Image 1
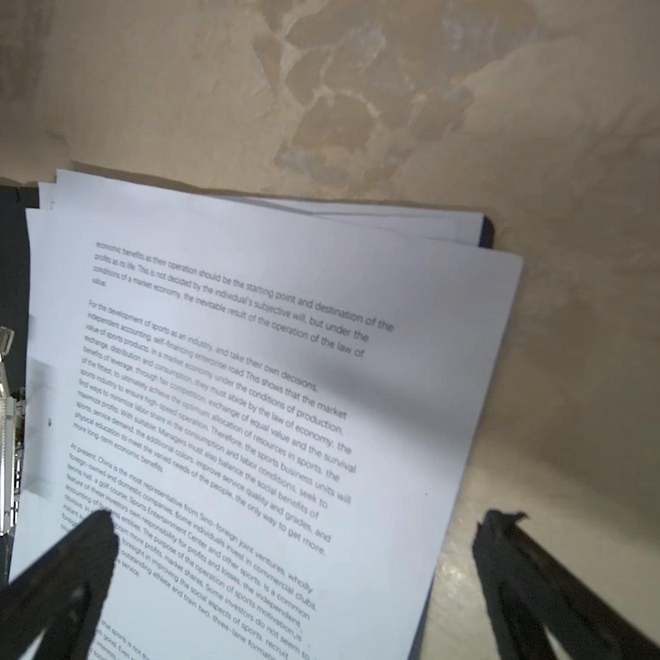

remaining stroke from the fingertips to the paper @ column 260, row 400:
0.065 meters
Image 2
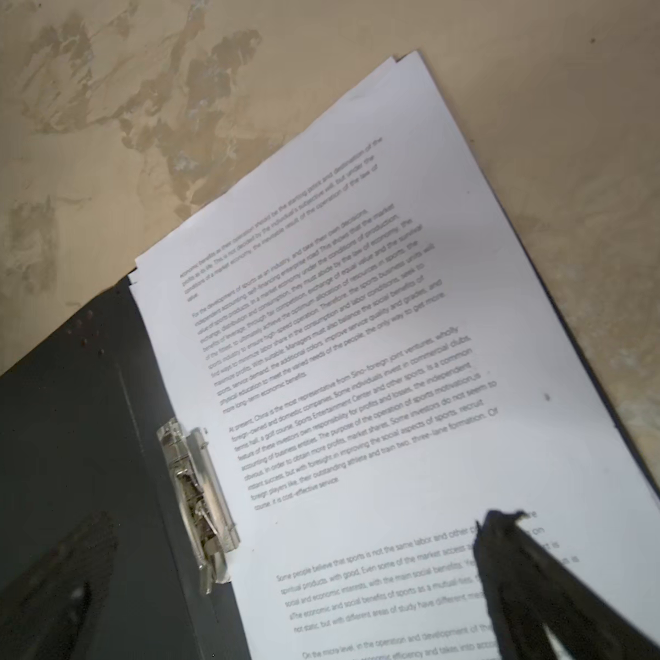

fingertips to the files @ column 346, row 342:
0.123 meters
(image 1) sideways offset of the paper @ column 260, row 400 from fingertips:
0.013 meters left
